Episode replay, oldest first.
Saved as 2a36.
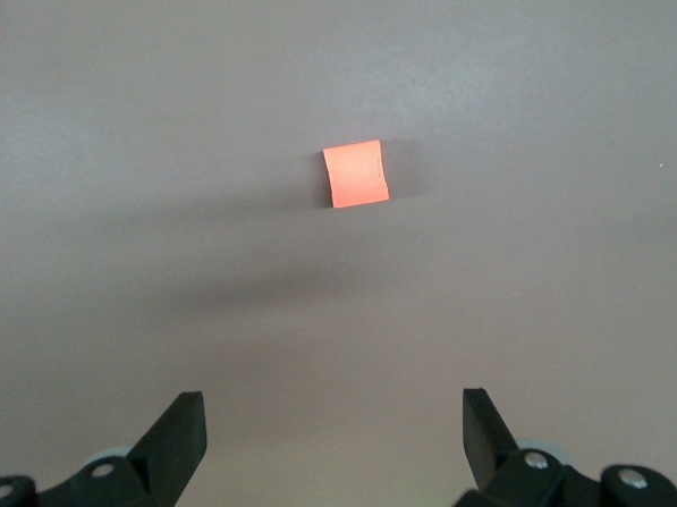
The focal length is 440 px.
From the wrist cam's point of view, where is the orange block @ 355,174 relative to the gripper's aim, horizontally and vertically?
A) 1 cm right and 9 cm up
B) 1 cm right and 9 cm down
A

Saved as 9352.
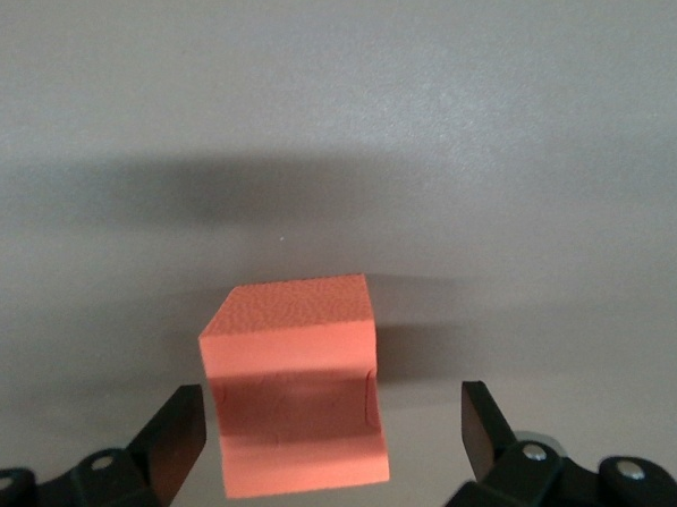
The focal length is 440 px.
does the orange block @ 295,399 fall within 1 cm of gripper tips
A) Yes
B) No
B

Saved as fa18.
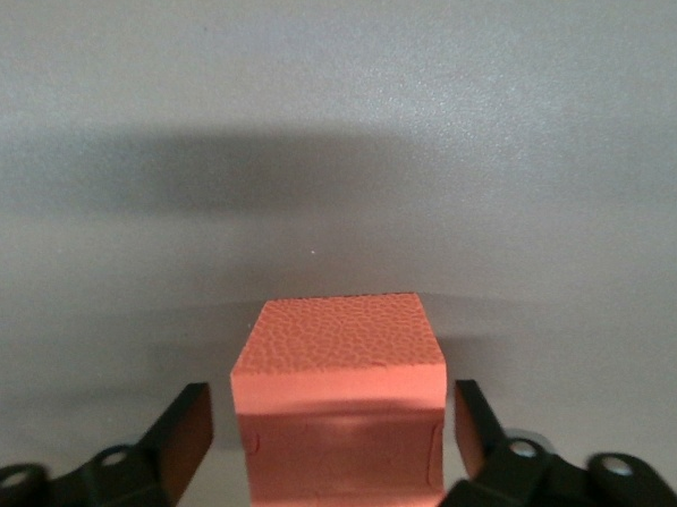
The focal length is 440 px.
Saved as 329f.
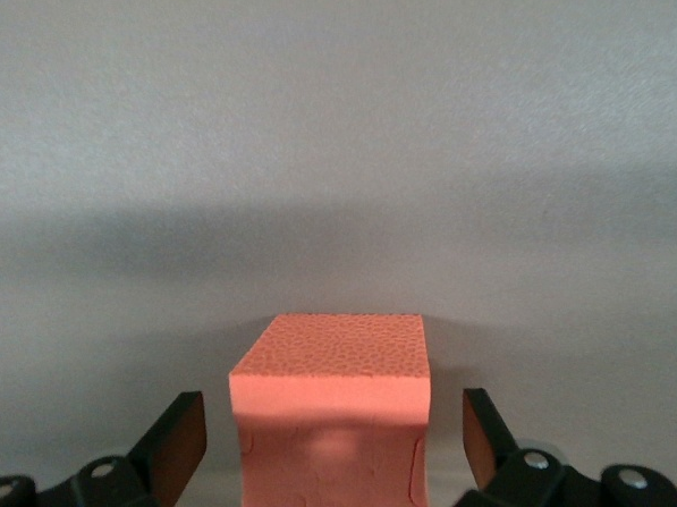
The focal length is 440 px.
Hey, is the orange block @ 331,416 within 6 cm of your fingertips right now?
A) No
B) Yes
B

